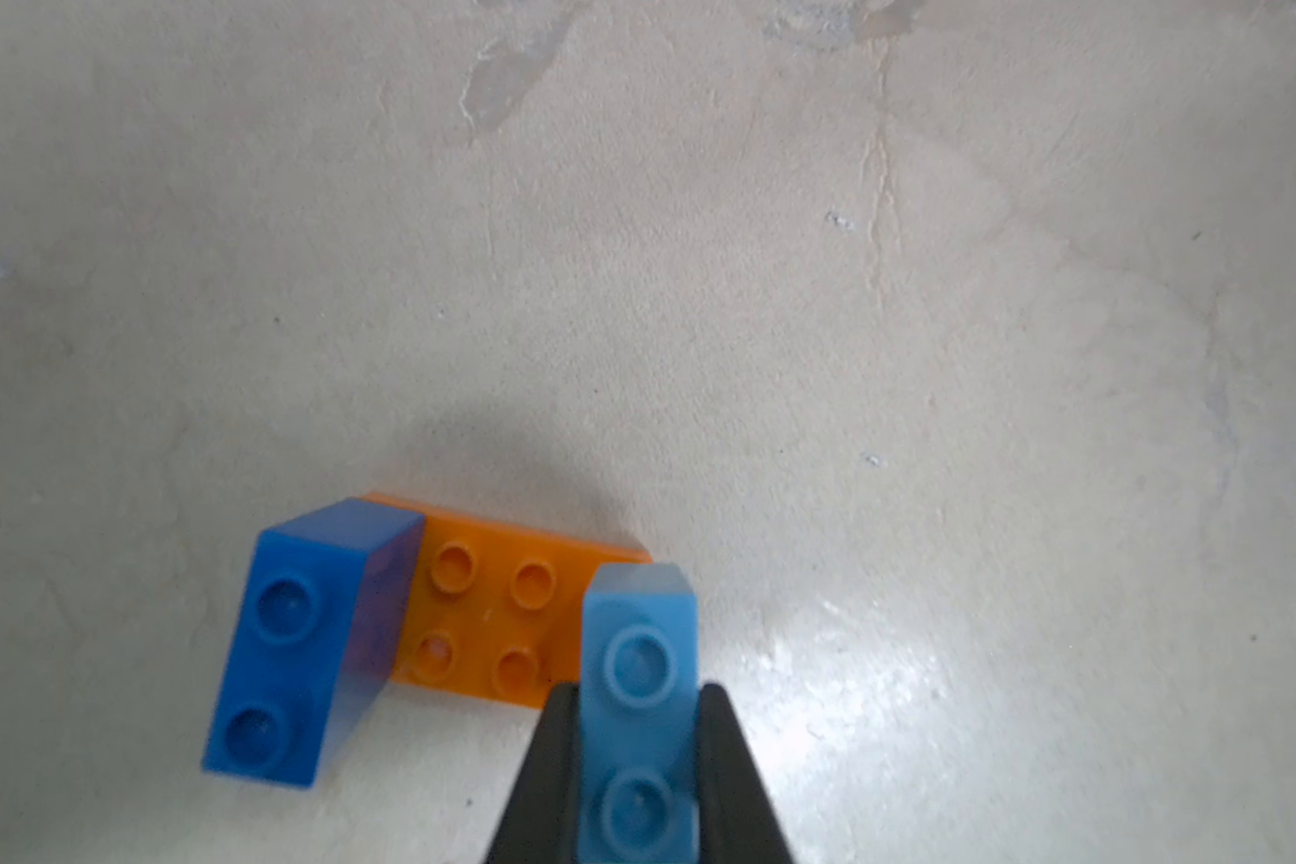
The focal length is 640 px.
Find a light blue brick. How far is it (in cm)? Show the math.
Pixel: (642, 599)
Endpoints: (580, 714), (695, 715)
Apparent size = √((695 - 580)² + (715 - 714)²) = 115 px
Real size ≈ 1.5 cm
Distance from the camera = focal length × real size / apparent size = 640 × 1.5 / 115 = 8.3 cm
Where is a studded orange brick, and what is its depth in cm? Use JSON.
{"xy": [490, 639], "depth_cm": 12.1}
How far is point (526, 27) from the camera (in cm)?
14.8
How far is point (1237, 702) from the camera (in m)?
0.147
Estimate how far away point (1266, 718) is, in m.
0.148
